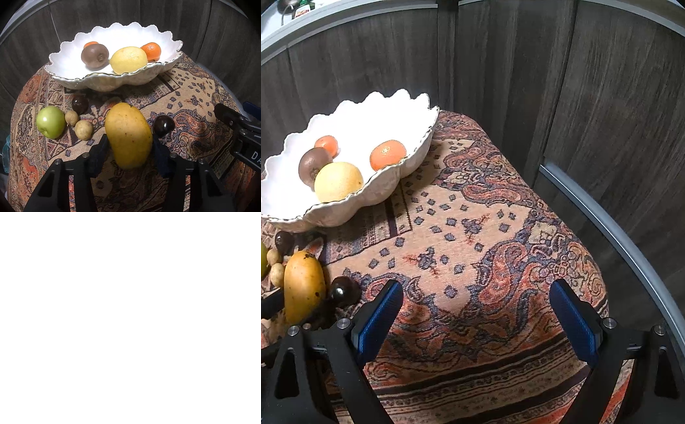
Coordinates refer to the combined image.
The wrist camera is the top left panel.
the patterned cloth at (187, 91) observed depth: 16.1 cm
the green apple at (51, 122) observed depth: 10.2 cm
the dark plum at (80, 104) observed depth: 13.7 cm
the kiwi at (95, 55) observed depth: 15.9 cm
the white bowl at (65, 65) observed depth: 17.6 cm
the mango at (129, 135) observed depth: 9.5 cm
